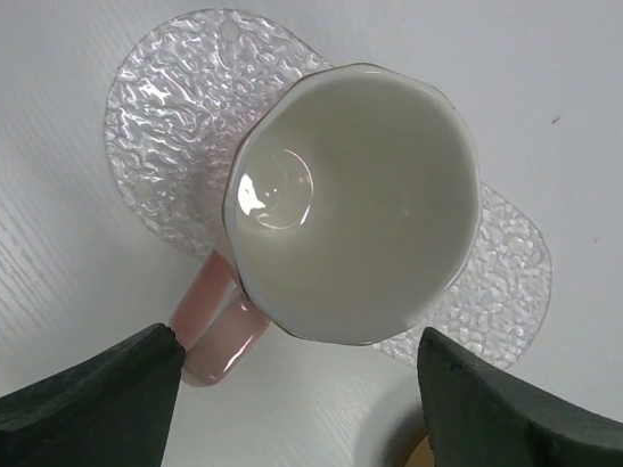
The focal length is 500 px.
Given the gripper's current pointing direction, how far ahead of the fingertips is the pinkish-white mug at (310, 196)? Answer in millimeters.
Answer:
113
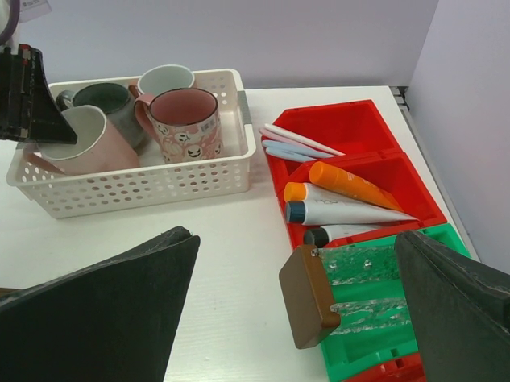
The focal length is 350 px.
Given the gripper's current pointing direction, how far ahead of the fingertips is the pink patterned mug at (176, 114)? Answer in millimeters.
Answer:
275
